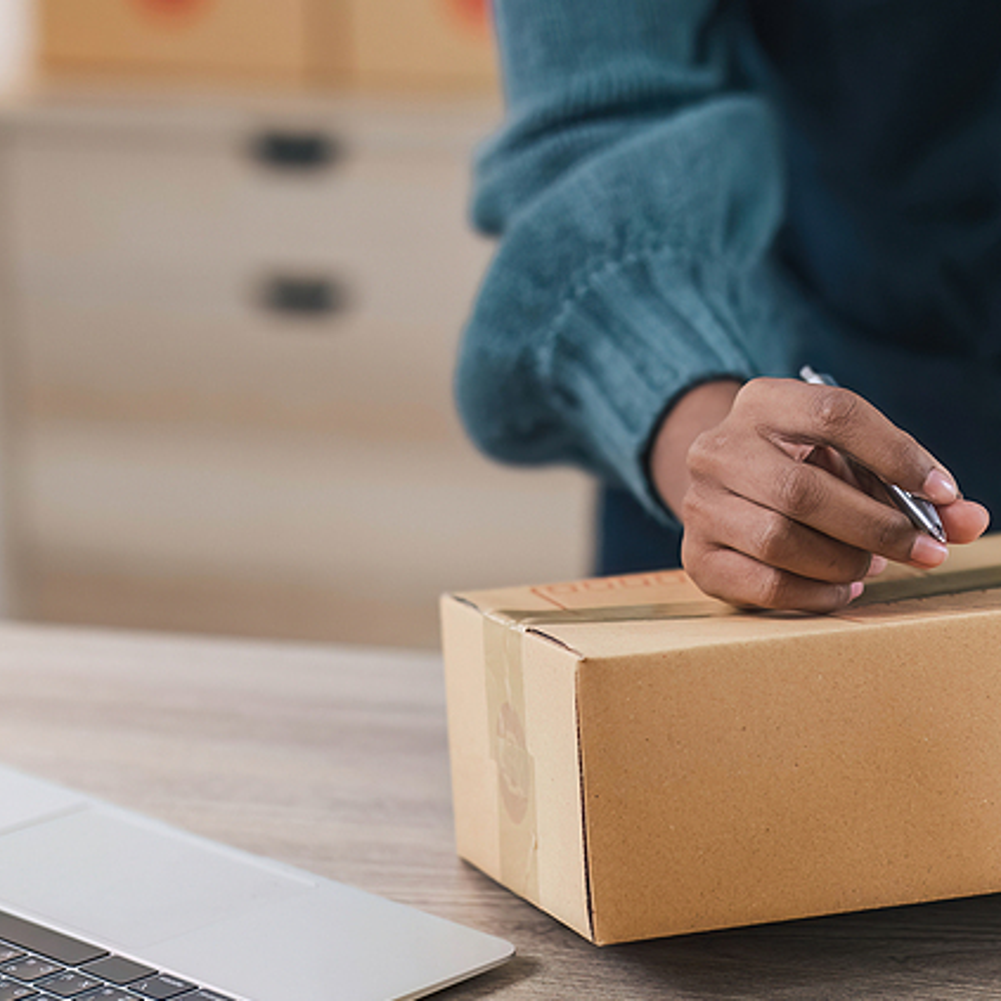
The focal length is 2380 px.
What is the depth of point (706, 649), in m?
0.824
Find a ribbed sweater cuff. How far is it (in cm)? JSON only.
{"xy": [644, 351], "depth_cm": 105.6}
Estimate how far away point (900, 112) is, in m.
1.331
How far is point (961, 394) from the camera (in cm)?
138.9
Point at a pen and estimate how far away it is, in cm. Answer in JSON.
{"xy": [893, 491], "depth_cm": 89.4}
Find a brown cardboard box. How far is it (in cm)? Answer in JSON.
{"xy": [867, 732], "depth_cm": 85.0}
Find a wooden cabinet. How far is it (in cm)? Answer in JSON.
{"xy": [244, 367], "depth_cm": 289.4}
